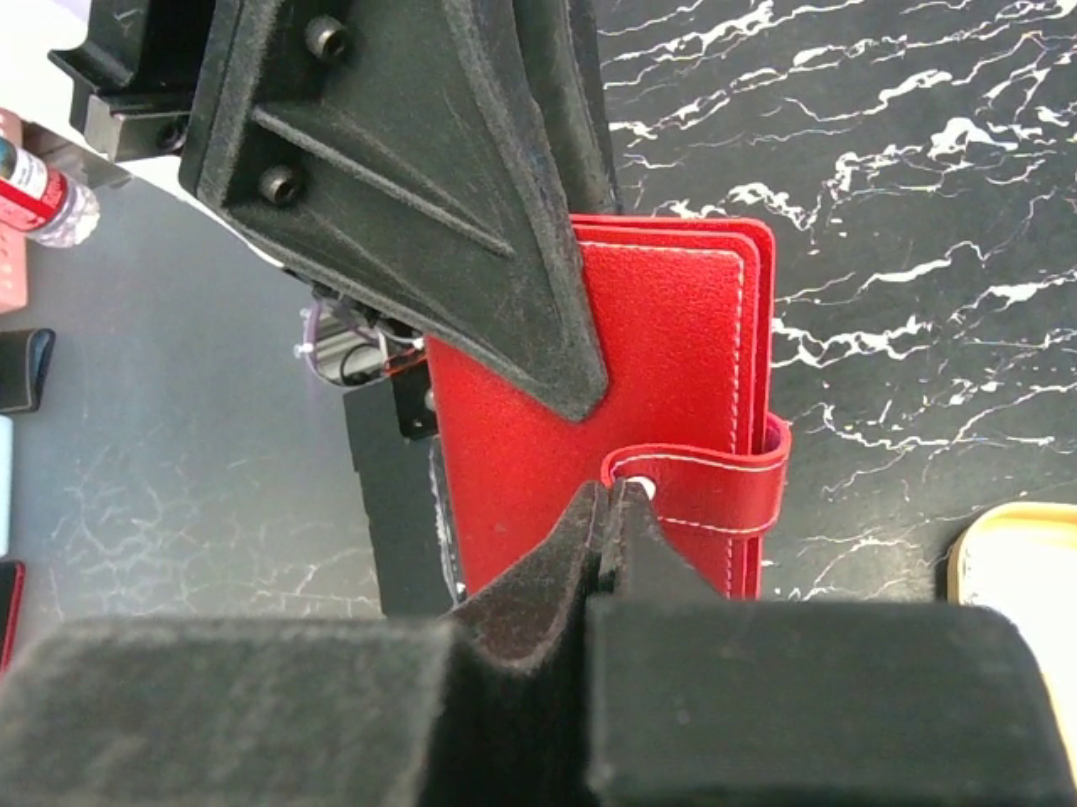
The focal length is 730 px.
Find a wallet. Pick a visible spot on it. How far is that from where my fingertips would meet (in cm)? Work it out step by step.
Where the fingertips would meet: at (609, 497), depth: about 14.9 cm
Wallet: at (19, 351), depth: about 61.6 cm
Forward = object depth - fingertip depth = 61.6 - 14.9 = 46.7 cm
Right of the fingertips: about -52.9 cm
Down from the fingertips: about -6.8 cm
Total distance = sqrt(forward^2 + right^2 + down^2) = sqrt(46.7^2 + (-52.9)^2 + (-6.8)^2) = 70.9 cm
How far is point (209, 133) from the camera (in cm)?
12.4
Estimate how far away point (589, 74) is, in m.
0.143
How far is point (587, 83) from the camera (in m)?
0.143
